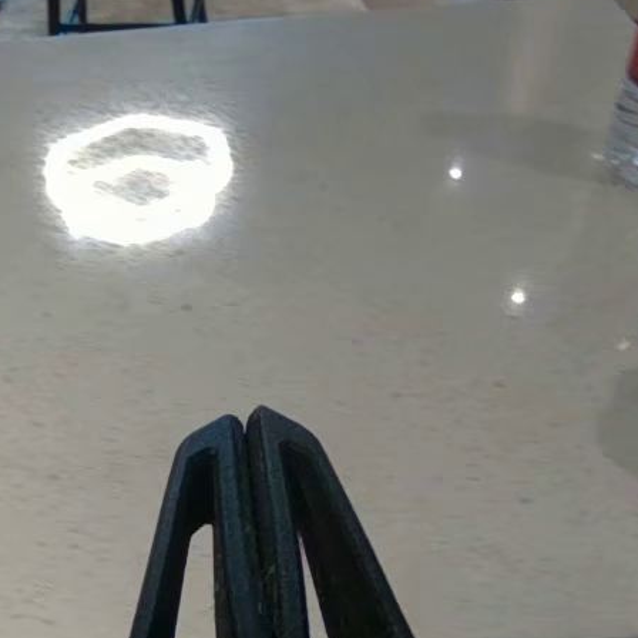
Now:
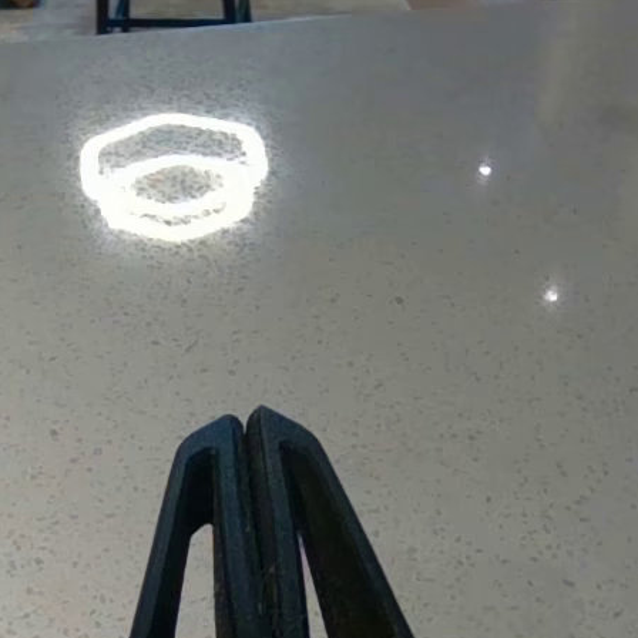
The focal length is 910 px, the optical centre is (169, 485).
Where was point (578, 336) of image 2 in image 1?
[351, 343]
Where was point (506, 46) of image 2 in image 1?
[350, 54]
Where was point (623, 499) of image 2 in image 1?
[356, 504]
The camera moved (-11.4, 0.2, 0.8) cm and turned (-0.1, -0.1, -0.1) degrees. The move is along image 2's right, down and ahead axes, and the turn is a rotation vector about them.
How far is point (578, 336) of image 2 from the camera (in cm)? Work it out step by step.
In image 1: (351, 343)
Lens distortion: small
Without the rotation = (351, 343) rotated by (0.1, 0.1, 0.1) degrees = (353, 342)
Disparity in x = 353 − 578 = -225 px
Pixels from centre = 353 − 169 = 184 px
Depth = (focal length × move right − pixels from centre × move ahead) / disparity = (910 × (-11.4) − 184 × 0.8) / (-225) = (-10374 − 147.2) / (-225) = -10521.2 / (-225) = 46.8 cm
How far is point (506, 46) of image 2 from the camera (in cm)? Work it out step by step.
In image 1: (350, 54)
Lens distortion: too large to triangulate
Estimated depth ≈ 67.8 cm
